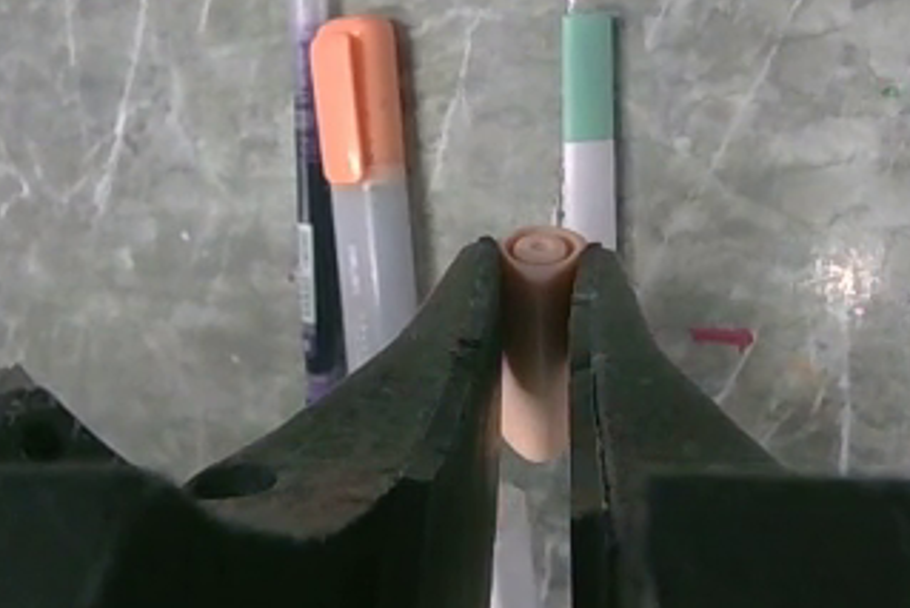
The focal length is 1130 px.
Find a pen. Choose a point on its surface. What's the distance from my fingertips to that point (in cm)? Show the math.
Where the fingertips would meet: at (540, 280), depth ≈ 14.9 cm
Pen: at (352, 47), depth ≈ 30.0 cm
Ahead = object depth - fingertip depth = 30.0 - 14.9 = 15.1 cm
Right of the fingertips ≈ -5.6 cm
Down from the fingertips ≈ -4.3 cm
Total distance = sqrt(ahead^2 + right^2 + down^2) = sqrt(15.1^2 + (-5.6)^2 + (-4.3)^2) = 16.7 cm
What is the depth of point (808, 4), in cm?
24.6
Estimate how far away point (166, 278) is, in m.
0.379
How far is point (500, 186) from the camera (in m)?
0.297
